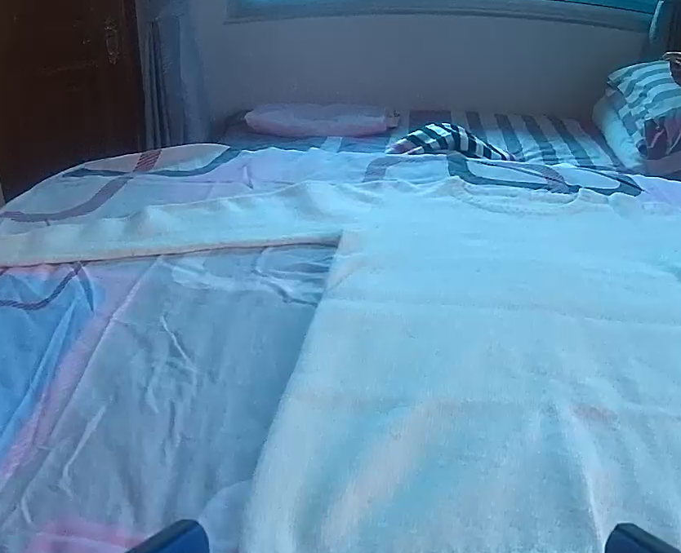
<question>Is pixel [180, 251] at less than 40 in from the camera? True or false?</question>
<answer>True</answer>
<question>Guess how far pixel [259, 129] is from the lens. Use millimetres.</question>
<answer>Somewhere near 2018 mm.</answer>
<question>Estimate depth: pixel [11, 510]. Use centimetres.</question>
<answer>30 cm, roughly.</answer>
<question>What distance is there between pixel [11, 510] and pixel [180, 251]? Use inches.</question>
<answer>I get 13 in.</answer>
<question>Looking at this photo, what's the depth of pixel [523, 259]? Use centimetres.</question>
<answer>I'd say 54 cm.</answer>
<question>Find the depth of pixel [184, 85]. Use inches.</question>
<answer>That's 86 in.</answer>
